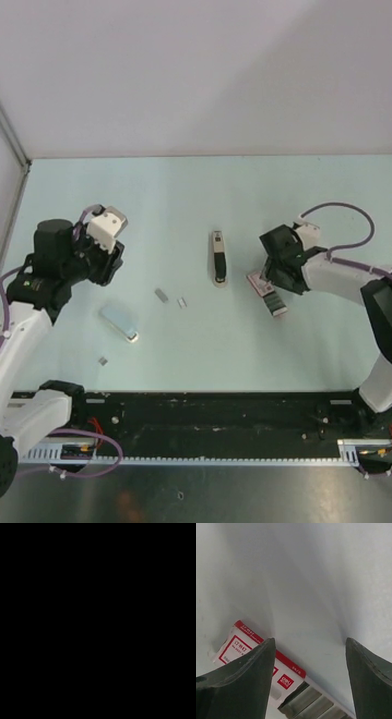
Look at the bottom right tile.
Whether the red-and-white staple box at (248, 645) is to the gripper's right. no
